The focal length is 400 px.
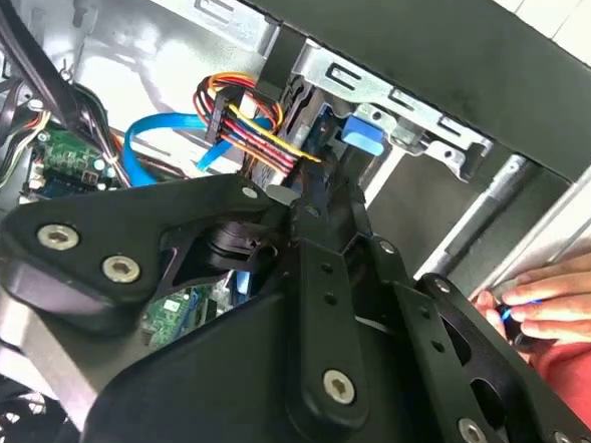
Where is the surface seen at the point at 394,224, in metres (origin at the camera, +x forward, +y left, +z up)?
(0.264, -0.066, -0.002)

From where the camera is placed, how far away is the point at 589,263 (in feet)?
1.249

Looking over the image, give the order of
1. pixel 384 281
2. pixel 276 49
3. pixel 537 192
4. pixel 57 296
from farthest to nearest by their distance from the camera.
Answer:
1. pixel 537 192
2. pixel 276 49
3. pixel 384 281
4. pixel 57 296

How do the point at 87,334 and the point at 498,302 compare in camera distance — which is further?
the point at 498,302

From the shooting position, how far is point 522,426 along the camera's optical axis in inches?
3.24

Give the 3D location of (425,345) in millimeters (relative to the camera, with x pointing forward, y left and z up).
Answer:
(81, -27, -25)

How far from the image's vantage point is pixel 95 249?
2.75 inches

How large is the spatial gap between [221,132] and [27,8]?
146 mm

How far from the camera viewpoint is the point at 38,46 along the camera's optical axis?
0.165 m

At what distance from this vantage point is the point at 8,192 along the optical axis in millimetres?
325

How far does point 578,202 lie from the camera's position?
37.3cm

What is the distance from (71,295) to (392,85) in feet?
0.384

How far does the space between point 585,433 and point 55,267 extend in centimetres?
10.6

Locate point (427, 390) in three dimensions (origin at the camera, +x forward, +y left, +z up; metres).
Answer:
(0.071, -0.024, -0.030)

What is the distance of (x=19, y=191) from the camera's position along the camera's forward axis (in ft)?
1.069

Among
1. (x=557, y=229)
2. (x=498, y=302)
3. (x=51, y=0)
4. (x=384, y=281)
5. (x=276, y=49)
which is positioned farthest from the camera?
(x=498, y=302)

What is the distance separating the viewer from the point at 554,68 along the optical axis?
0.435 feet

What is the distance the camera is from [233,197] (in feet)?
0.342

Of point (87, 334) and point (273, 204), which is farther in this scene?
point (273, 204)

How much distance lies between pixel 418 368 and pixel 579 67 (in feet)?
0.406

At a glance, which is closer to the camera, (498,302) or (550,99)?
(550,99)

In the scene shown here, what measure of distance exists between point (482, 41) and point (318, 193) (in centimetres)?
7.3

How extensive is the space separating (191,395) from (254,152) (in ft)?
0.387
